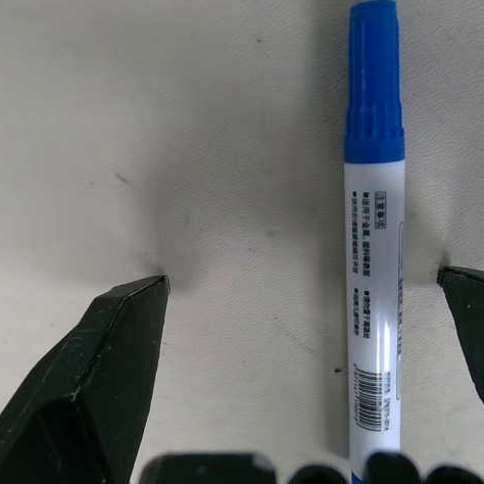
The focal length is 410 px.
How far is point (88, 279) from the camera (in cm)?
11.2
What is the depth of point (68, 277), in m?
0.11
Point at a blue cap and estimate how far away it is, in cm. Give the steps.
Pixel: (374, 139)
Opposite edges: (349, 81), (399, 81)
Span in the image = 399 - 349 = 50 px
Physical span ~ 1.0 cm
Distance = focal length * physical span / span in the image = 410 * 1.0 / 50 = 8.2 cm
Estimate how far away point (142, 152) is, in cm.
10.0
